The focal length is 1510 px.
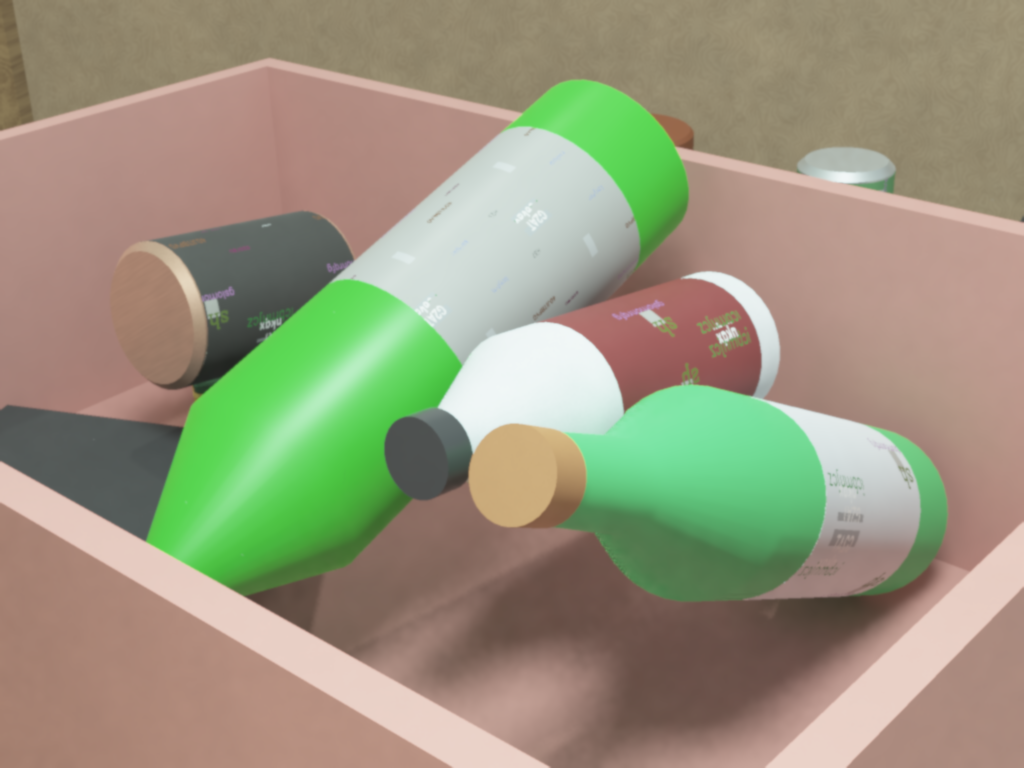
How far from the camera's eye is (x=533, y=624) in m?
0.671

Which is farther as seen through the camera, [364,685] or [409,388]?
[409,388]

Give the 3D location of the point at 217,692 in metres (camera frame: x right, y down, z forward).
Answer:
(-0.079, 0.082, 0.402)

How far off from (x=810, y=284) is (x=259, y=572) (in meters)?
0.294

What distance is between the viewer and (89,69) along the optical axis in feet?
4.369

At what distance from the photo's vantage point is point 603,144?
2.150 feet

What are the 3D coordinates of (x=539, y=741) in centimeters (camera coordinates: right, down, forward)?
(1.1, 14.2, 60.0)

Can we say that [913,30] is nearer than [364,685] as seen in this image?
No

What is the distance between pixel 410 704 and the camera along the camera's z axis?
359mm

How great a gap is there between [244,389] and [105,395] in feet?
1.124

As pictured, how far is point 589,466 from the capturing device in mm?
443

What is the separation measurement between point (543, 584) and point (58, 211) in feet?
1.139

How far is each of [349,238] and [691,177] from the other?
265mm

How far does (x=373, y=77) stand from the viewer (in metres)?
1.251

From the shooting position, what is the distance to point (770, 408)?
54.1cm

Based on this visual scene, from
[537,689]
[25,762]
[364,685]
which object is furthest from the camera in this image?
[537,689]

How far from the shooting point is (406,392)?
58.1 cm
